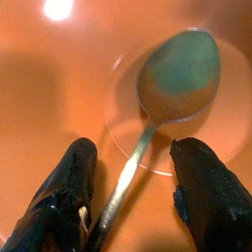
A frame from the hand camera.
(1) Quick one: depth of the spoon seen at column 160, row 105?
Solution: 12.0 centimeters.
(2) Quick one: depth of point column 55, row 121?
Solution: 12.6 centimeters.
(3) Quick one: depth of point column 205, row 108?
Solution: 12.1 centimeters.
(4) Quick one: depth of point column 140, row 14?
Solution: 13.2 centimeters.
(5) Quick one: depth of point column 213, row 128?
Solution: 12.0 centimeters.
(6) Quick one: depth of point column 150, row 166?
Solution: 12.0 centimeters.
